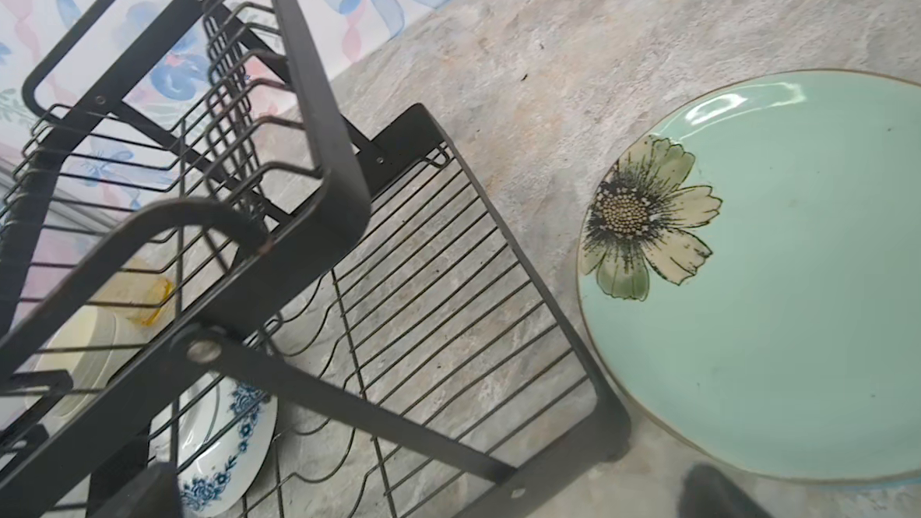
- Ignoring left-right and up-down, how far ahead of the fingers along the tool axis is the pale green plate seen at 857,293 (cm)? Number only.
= 13.8
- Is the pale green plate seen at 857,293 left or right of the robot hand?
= right
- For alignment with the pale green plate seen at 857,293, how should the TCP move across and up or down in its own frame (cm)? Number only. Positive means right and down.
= 20.5, 6.4
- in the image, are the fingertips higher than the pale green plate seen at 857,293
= no
